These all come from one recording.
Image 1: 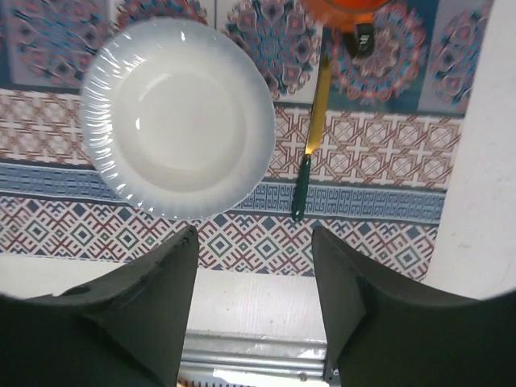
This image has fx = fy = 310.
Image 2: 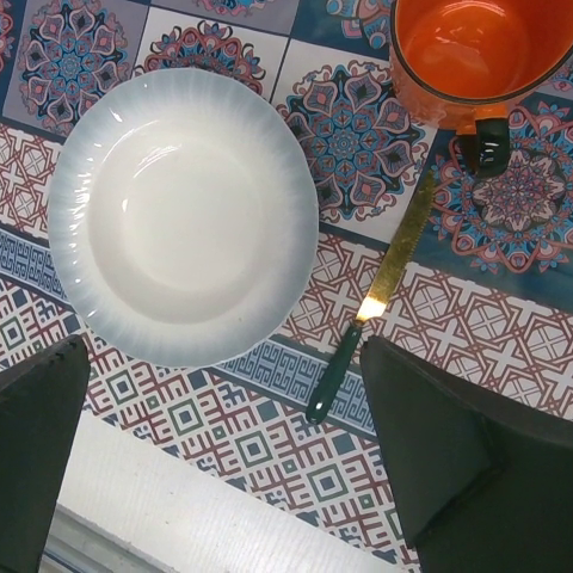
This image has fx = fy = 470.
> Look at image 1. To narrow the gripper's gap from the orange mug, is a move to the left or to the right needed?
right
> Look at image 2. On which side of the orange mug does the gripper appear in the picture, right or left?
left
